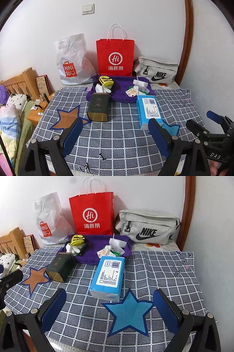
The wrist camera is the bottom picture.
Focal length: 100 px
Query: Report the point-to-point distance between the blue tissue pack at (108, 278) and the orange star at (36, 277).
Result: 351 millimeters.
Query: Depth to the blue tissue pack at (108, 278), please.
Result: 315 millimeters.
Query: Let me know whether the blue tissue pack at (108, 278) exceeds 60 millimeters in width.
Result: Yes.
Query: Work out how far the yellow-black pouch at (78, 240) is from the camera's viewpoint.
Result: 484 millimeters.
